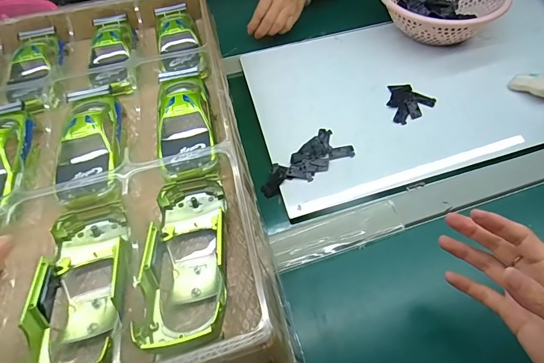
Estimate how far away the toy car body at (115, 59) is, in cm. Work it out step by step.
Endpoints: (116, 14), (115, 94)
True size ≈ 9.4 cm
Size in the image = sqrt((116 - 115)^2 + (94 - 14)^2) = 80 px
Focal length ≈ 380 px
Depth = focal length * true size / size in the image = 380 * 9.4 / 80 = 44.6 cm
